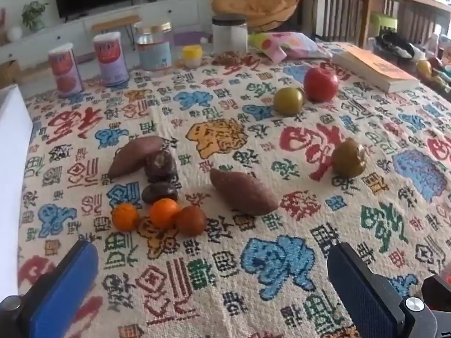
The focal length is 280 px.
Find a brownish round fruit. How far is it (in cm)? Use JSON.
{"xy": [192, 219], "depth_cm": 28.2}
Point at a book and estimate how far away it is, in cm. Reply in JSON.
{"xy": [386, 76], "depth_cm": 51.9}
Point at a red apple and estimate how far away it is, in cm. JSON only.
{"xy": [321, 82], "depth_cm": 46.8}
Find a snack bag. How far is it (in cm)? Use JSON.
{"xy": [278, 45], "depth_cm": 62.5}
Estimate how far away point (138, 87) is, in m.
0.589
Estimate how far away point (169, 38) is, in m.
0.583
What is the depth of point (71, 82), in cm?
57.3
